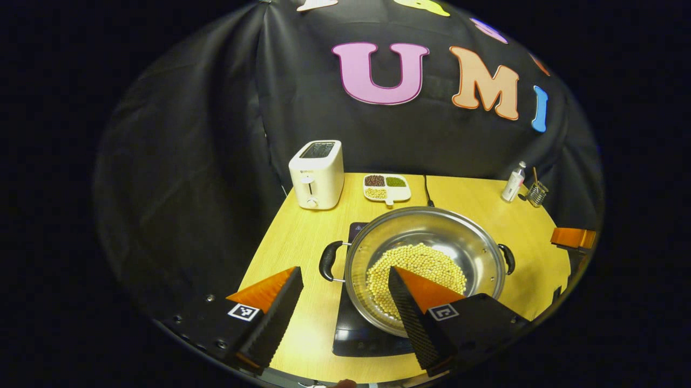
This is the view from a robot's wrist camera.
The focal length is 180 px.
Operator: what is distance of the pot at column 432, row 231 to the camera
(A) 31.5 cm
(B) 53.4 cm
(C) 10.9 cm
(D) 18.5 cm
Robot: A
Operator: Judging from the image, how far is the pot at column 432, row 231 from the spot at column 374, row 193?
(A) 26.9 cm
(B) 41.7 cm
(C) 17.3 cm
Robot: A
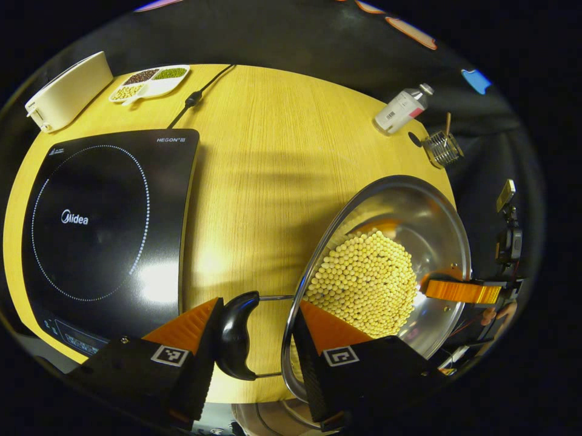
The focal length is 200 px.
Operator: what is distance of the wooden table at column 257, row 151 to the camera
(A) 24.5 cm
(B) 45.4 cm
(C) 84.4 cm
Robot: A
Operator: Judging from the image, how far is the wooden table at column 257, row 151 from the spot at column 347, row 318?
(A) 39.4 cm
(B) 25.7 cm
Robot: B
